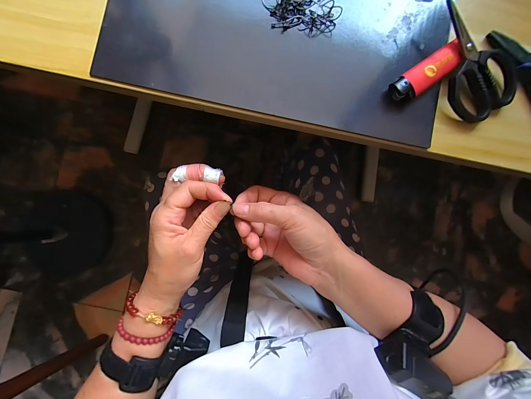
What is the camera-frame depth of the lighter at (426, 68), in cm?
21.0
